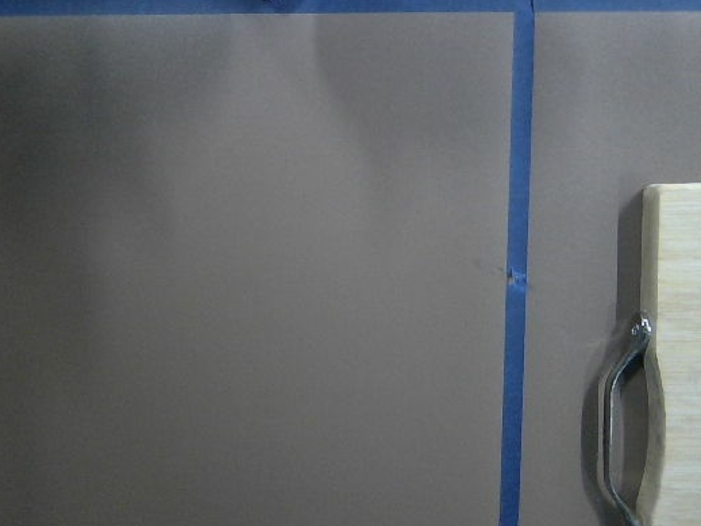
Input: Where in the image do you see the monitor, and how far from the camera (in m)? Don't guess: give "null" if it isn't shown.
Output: null
